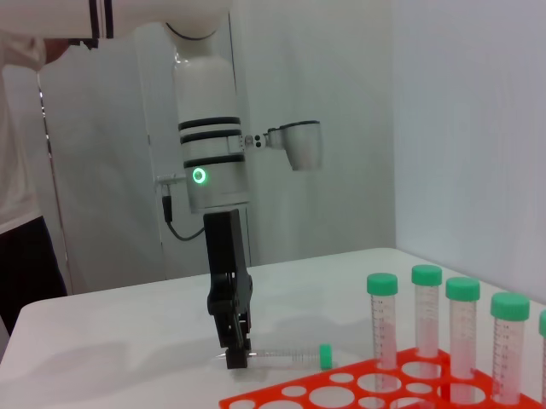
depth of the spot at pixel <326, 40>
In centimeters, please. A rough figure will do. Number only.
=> 143
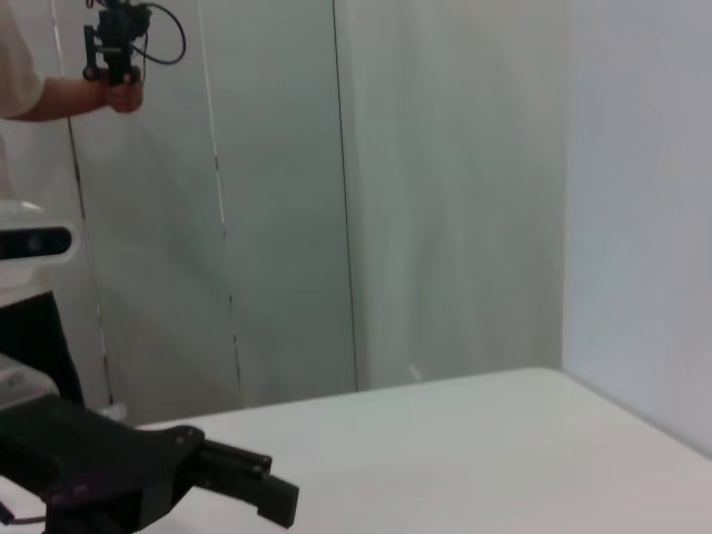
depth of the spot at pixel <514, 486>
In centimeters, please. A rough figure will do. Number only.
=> 55
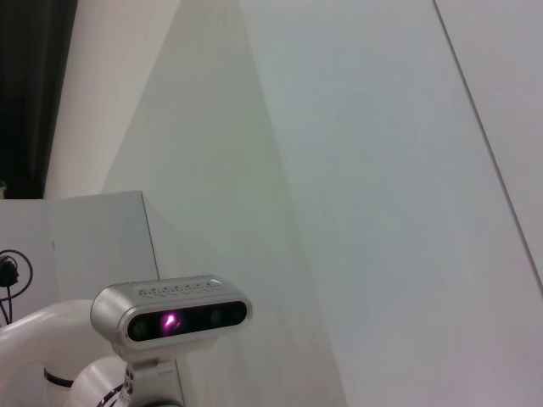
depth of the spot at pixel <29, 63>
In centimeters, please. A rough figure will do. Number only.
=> 439
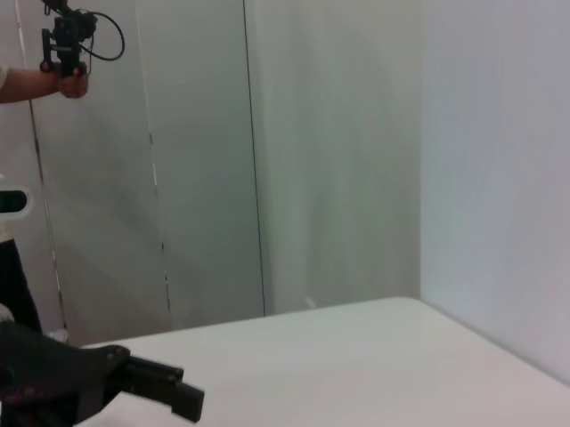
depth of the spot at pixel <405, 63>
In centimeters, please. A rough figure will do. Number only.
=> 106
